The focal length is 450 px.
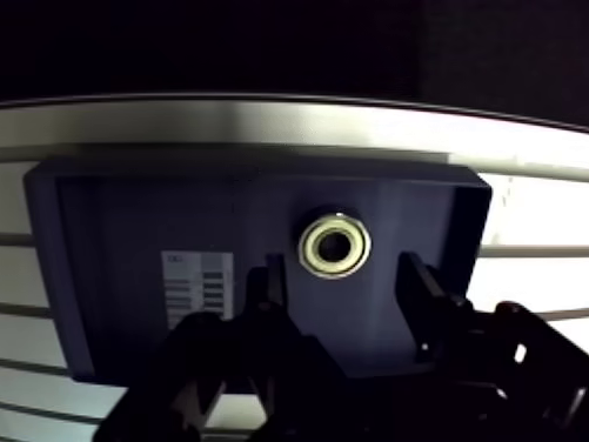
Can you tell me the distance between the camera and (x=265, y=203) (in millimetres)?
211

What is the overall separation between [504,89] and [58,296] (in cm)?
24.5

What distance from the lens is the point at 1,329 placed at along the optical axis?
24.3 cm

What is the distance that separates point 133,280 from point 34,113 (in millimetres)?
101

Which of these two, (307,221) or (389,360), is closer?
(307,221)

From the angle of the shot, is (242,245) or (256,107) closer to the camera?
(256,107)

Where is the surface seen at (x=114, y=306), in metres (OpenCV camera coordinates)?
(-0.098, 0.047, 0.231)

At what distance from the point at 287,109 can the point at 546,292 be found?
20.0cm

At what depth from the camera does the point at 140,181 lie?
20.2cm

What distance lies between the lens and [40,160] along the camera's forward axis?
0.20 meters

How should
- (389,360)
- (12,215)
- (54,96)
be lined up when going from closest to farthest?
(54,96)
(12,215)
(389,360)

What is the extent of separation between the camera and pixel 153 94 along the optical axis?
0.19 meters

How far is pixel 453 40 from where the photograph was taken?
0.626ft

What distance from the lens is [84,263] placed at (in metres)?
0.21

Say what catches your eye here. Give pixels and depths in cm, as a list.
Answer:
- bearing (334, 245): 21.8 cm
- tray (108, 235): 21.3 cm

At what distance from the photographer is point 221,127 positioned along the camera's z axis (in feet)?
0.66

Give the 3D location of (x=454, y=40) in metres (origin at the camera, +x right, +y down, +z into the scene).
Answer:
(0.076, -0.084, 0.191)

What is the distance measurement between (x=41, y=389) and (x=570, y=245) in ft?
1.21
